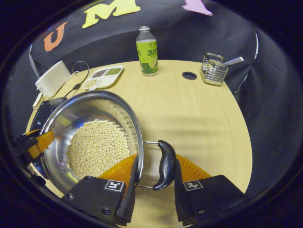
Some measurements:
Prompt: Is the gap between the camera and the table at (190, 114) smaller than 400mm?
A. No
B. Yes
Response: B

Prompt: If I'm looking through this camera, how far away is the pot at (89, 107)?
A. 47mm
B. 77mm
C. 128mm
D. 212mm
Response: D

Prompt: Find the depth of pixel (223, 132).
A. 198mm
B. 372mm
Response: A

Prompt: Depth of pixel (221, 54) from the viewer?
A. 640mm
B. 409mm
C. 1572mm
D. 1003mm
Response: B

Prompt: please estimate depth for pixel (72, 135)
A. 207mm
B. 106mm
Response: A

Prompt: Distance of pixel (77, 146) from the lens?
A. 659mm
B. 189mm
C. 353mm
Response: B

Prompt: In terms of depth, which comes first from the camera: pixel (179, 95) or pixel (173, 135)?
A. pixel (173, 135)
B. pixel (179, 95)
Response: A

Prompt: what is distance of pixel (169, 44) to the camera
A. 212mm
B. 433mm
Response: B

